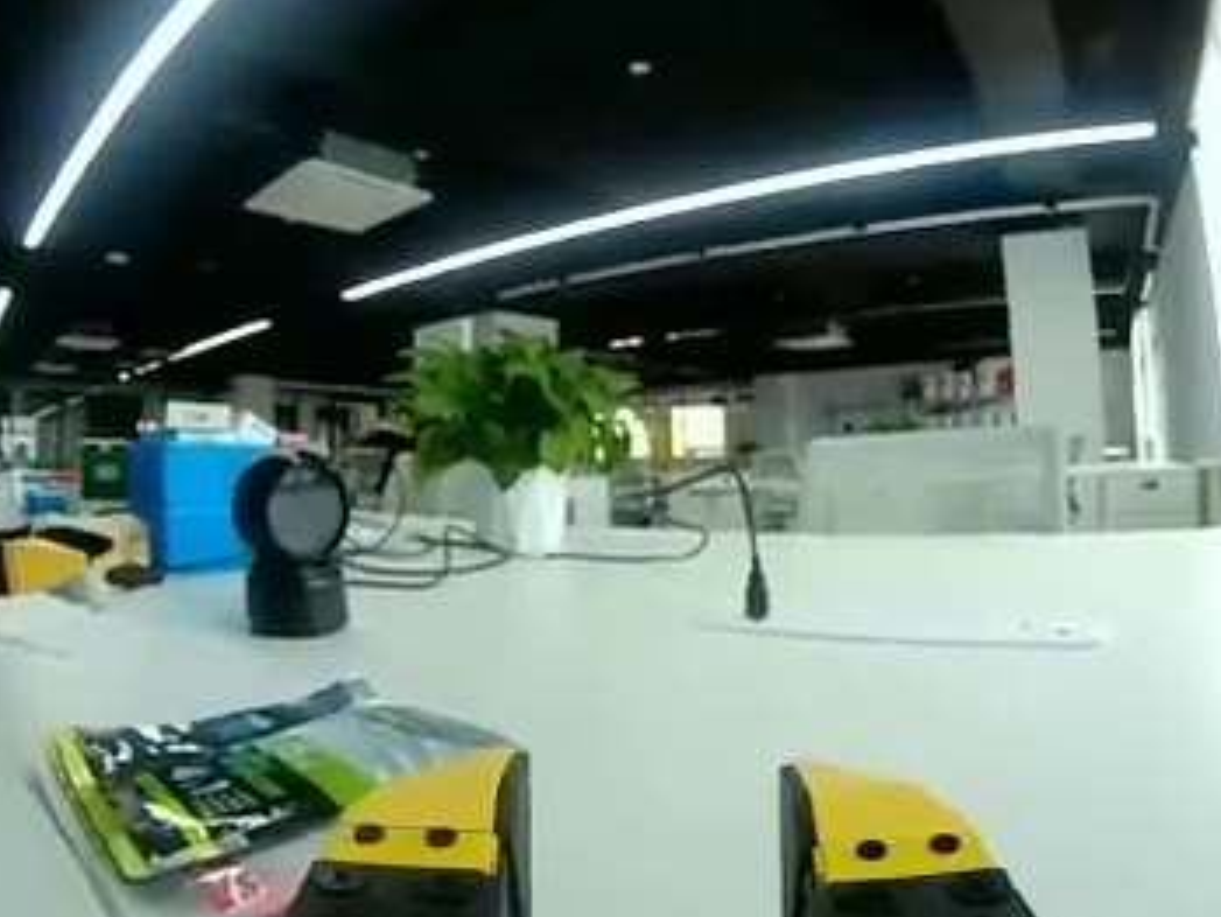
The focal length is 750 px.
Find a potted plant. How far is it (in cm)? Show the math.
Location: (523, 411)
Opposite edges: (417, 438), (627, 450)
Size in pixels = √((627 - 417)² + (450 - 438)²) = 210 px
Actual size ≈ 29.0 cm
Depth = focal length · actual size / size in pixels = 750 · 29.0 / 210 = 103.6 cm
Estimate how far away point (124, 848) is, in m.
0.137
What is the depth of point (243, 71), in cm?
283.7
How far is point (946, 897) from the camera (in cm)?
6.6
